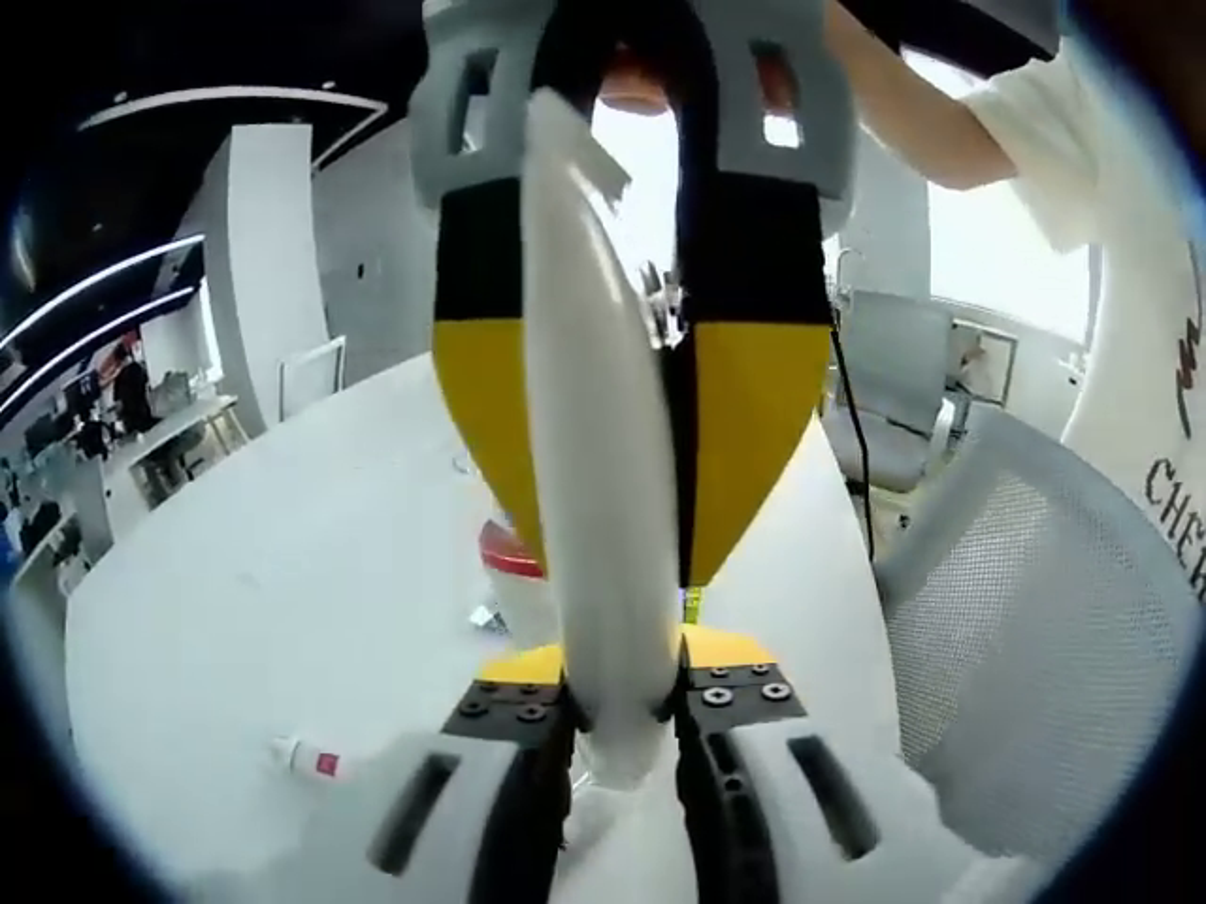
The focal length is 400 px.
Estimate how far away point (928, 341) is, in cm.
110.5
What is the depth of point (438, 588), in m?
0.29
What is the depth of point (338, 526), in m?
0.38
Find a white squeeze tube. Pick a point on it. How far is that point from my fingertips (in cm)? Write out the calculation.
Where the fingertips would meet: pixel (603, 603), depth ≈ 12.4 cm
White squeeze tube: pixel (596, 396), depth ≈ 4.5 cm
Forward = object depth - fingertip depth = 4.5 - 12.4 = -7.9 cm
Right of the fingertips ≈ 0.1 cm
Down from the fingertips ≈ -5.7 cm
Total distance = sqrt(forward^2 + right^2 + down^2) = sqrt((-7.9)^2 + 0.1^2 + (-5.7)^2) = 9.7 cm
